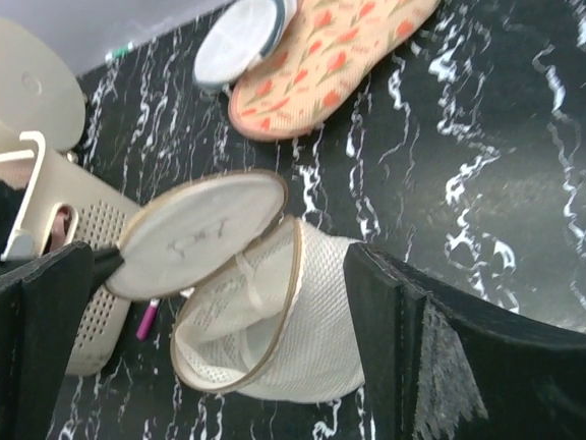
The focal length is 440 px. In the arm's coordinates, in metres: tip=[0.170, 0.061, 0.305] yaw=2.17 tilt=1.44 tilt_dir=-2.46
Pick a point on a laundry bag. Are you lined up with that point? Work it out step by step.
Laundry bag: pixel (207, 228)
Spot straight below the gripper: (422, 371)
Offset right in the image ~ -0.096 m
Offset up in the image ~ 0.087 m
Image right, in the arm's axes = (cos(yaw), sin(yaw)) = (cos(2.17), sin(2.17)) = (-0.564, 0.826)
Image up, in the arm's axes = (-sin(yaw), cos(yaw)) = (-0.826, -0.564)
Move = offset right * image right + offset up * image up = -0.096 * (-0.564, 0.826) + 0.087 * (-0.826, -0.564) = (-0.018, -0.128) m
Goal = tip + move = (0.170, 0.061) + (-0.018, -0.128) = (0.152, -0.067) m
Length of the move = sqrt((-0.018)**2 + (-0.128)**2) = 0.129 m
Lined up (within 0.02 m)? 0.129 >= 0.02, so no
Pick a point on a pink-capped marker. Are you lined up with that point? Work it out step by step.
Pink-capped marker: pixel (147, 322)
Spot straight below the gripper: (422, 371)
Offset right in the image ~ -0.306 m
Offset up in the image ~ 0.088 m
Image right, in the arm's axes = (cos(yaw), sin(yaw)) = (cos(2.17), sin(2.17)) = (-0.564, 0.826)
Image up, in the arm's axes = (-sin(yaw), cos(yaw)) = (-0.826, -0.564)
Move = offset right * image right + offset up * image up = -0.306 * (-0.564, 0.826) + 0.088 * (-0.826, -0.564) = (0.100, -0.302) m
Goal = tip + move = (0.170, 0.061) + (0.100, -0.302) = (0.270, -0.241) m
Length of the move = sqrt(0.100**2 + (-0.302)**2) = 0.318 m
Lined up (within 0.02 m)? 0.318 >= 0.02, so no
